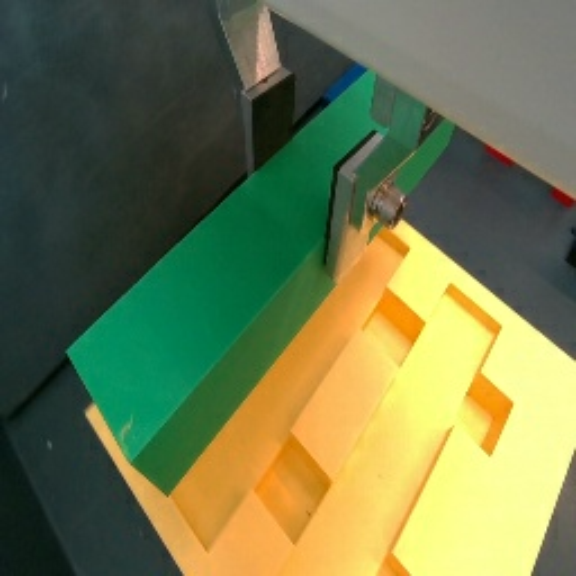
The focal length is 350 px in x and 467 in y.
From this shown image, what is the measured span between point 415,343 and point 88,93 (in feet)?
0.933

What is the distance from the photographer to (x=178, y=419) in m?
0.102

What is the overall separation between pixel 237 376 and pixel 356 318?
14.7 cm

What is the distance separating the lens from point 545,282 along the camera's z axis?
31.2 cm

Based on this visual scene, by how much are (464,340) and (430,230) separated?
0.386 ft

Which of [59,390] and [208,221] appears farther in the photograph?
[59,390]

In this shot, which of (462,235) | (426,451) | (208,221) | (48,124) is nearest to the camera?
(208,221)

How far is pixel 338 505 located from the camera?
203 millimetres

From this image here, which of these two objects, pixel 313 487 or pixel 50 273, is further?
pixel 50 273

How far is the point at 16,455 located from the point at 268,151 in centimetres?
25.7

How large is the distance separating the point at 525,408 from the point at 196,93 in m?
0.315

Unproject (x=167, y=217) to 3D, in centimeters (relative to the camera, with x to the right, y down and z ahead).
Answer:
(-10.2, -4.9, 31.5)

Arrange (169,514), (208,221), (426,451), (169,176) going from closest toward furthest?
(208,221) → (169,514) → (426,451) → (169,176)

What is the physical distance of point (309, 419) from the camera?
21.4 centimetres

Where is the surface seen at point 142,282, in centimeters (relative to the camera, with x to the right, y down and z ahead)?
(-4.6, -0.2, 11.7)

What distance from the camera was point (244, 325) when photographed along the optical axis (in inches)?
4.38

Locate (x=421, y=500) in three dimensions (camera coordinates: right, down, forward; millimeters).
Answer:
(79, 88, 195)

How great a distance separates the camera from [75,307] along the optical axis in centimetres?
28.1

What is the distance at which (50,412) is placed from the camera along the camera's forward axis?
270mm

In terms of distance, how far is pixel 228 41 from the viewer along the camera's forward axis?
114mm

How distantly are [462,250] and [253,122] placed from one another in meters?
0.268

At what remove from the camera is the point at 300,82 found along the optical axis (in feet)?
1.261

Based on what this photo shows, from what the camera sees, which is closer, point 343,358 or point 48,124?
point 343,358
